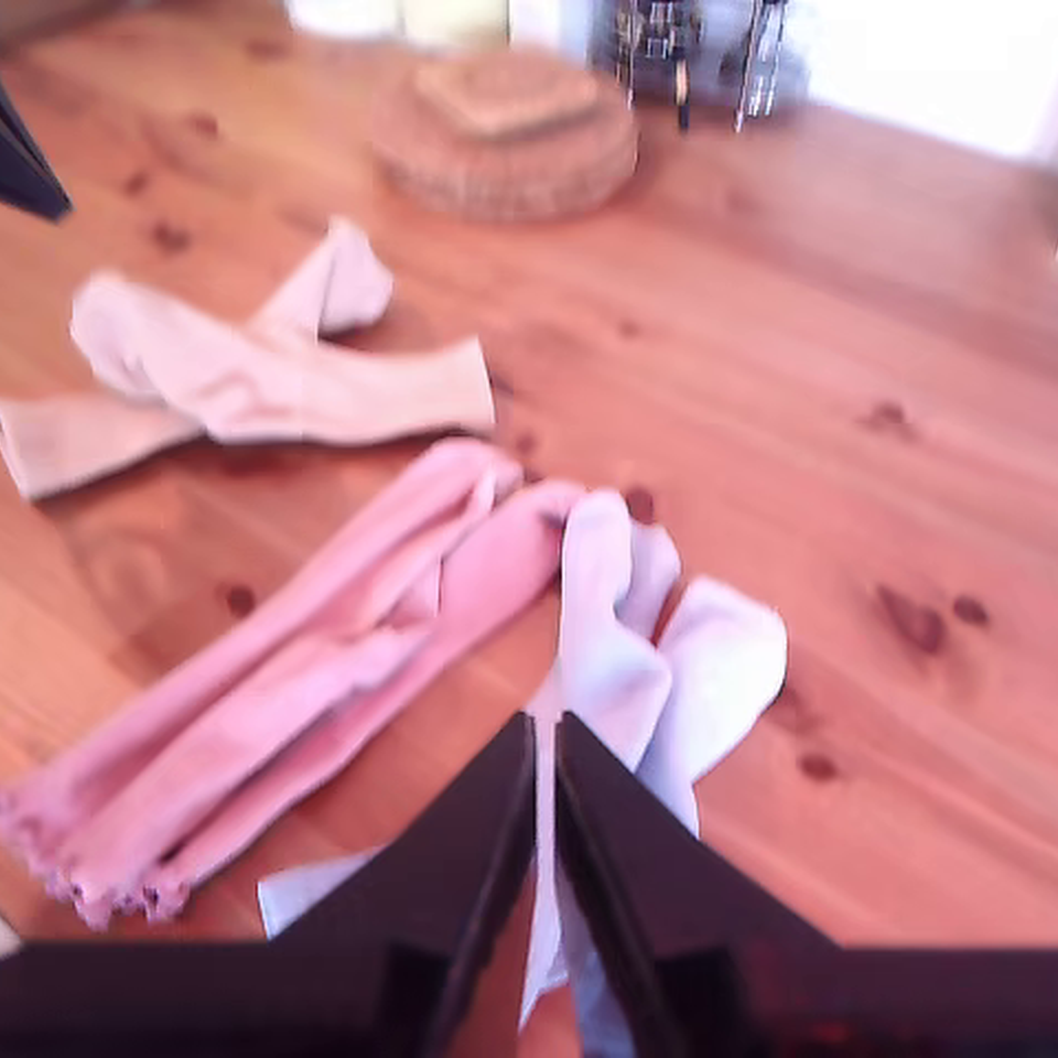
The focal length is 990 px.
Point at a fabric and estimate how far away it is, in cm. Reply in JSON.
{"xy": [153, 803], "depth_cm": 33.4}
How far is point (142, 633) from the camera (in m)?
0.416
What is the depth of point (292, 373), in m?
0.490
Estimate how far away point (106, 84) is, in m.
0.764
